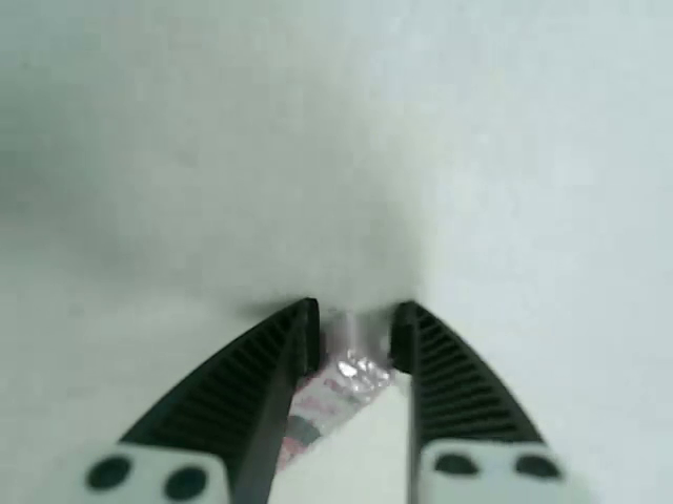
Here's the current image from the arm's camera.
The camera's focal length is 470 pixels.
is the surface at 511,111 more distant from the lens than the surface at 128,453
Write 1 for yes and 0 for no. 1
What's the 3D distance the surface at 429,122 to the surface at 128,453 in cm? 9.1
Find the distance between the surface at 102,227 and the camera. Use cm. 11.8
farther from camera: the surface at 526,337 or the surface at 429,122? surface at 526,337
Tell me the distance from the camera to the surface at 270,417. Use cm. 9.9
